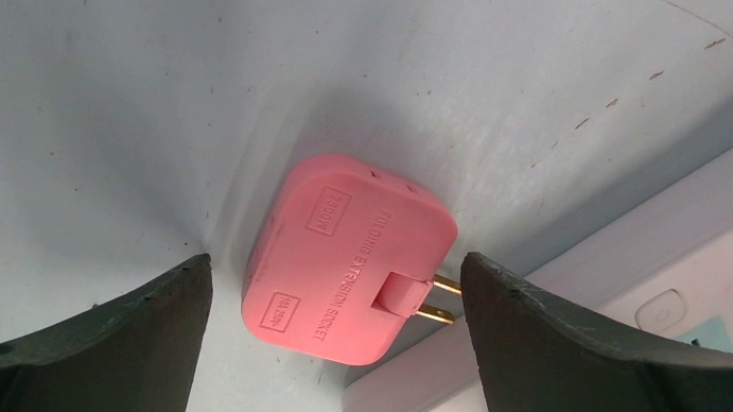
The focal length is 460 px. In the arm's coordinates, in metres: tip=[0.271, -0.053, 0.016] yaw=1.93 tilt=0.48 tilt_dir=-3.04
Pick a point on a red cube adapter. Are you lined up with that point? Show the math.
Red cube adapter: pixel (360, 232)
Spot straight below the gripper: (334, 266)
Error right in the image ≈ 0.007 m
Error up in the image ≈ 0.016 m
Image right, in the arm's axes = (cos(yaw), sin(yaw)) = (cos(1.93), sin(1.93)) = (-0.352, 0.936)
Image up, in the arm's axes = (-sin(yaw), cos(yaw)) = (-0.936, -0.352)
Move = error right * image right + error up * image up = 0.007 * (-0.352, 0.936) + 0.016 * (-0.936, -0.352) = (-0.017, 0.001) m
Target = tip + move = (0.271, -0.053) + (-0.017, 0.001) = (0.254, -0.052) m
Length of the move = sqrt((-0.017)^2 + 0.001^2) = 0.017 m
Lined up (within 0.02 m)? 0.017 < 0.02, so yes
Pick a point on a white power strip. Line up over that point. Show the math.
White power strip: pixel (678, 271)
Spot straight below the gripper: (334, 266)
Error right in the image ≈ 0.105 m
Error up in the image ≈ 0.001 m
Image right, in the arm's axes = (cos(yaw), sin(yaw)) = (cos(1.93), sin(1.93)) = (-0.352, 0.936)
Image up, in the arm's axes = (-sin(yaw), cos(yaw)) = (-0.936, -0.352)
Move = error right * image right + error up * image up = 0.105 * (-0.352, 0.936) + 0.001 * (-0.936, -0.352) = (-0.038, 0.098) m
Target = tip + move = (0.271, -0.053) + (-0.038, 0.098) = (0.233, 0.045) m
Length of the move = sqrt((-0.038)^2 + 0.098^2) = 0.105 m
Lined up to begin with (within 0.02 m)? 0.105 >= 0.02, so no
